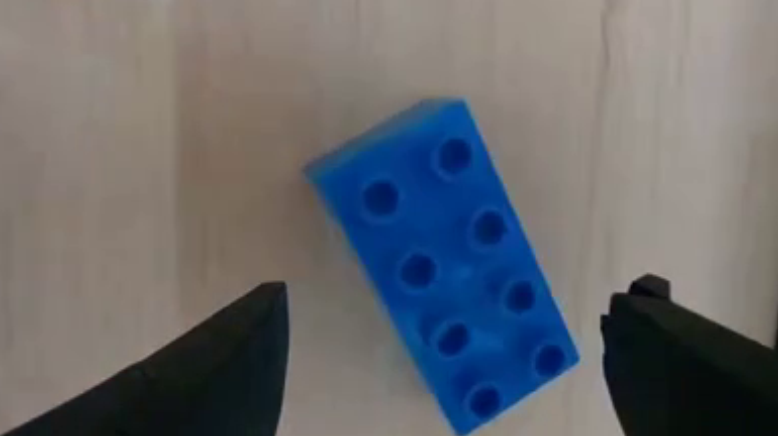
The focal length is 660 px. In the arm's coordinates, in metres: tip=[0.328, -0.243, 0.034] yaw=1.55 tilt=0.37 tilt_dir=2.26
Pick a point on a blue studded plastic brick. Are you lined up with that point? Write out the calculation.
Blue studded plastic brick: pixel (447, 261)
Going straight down, the gripper lands at: (414, 286)
Error right in the picture ~ 0.006 m
Error up in the picture ~ 0.004 m
Picture right, in the arm's axes = (cos(yaw), sin(yaw)) = (cos(1.55), sin(1.55)) = (0.021, 1.000)
Picture up, in the arm's axes = (-sin(yaw), cos(yaw)) = (-1.000, 0.021)
Move = error right * picture right + error up * picture up = 0.006 * (0.021, 1.000) + 0.004 * (-1.000, 0.021) = (-0.004, 0.006) m
New position = tip + move = (0.328, -0.243) + (-0.004, 0.006) = (0.324, -0.237) m
Distance to move = sqrt((-0.004)**2 + 0.006**2) = 0.007 m
Lined up (within 0.02 m)? 0.007 < 0.02, so yes
